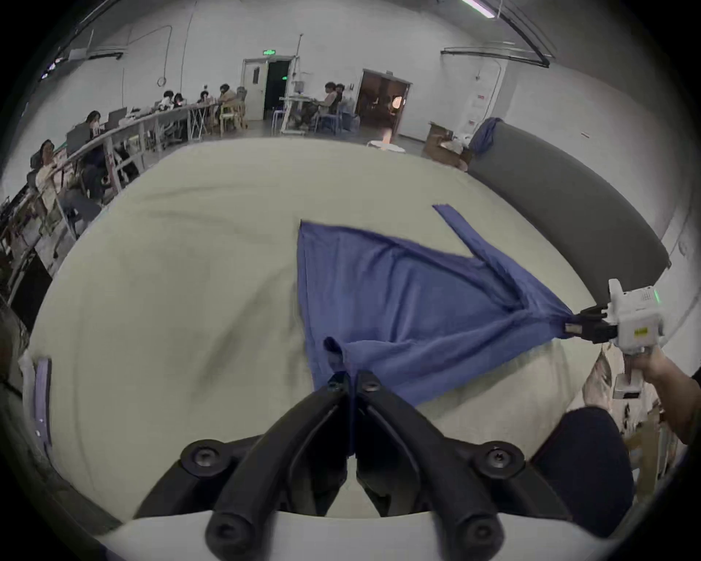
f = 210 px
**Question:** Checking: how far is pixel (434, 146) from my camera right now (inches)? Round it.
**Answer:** 156 inches

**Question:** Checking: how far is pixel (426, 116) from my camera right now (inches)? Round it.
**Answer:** 215 inches

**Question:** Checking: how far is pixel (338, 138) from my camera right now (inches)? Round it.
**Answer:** 142 inches

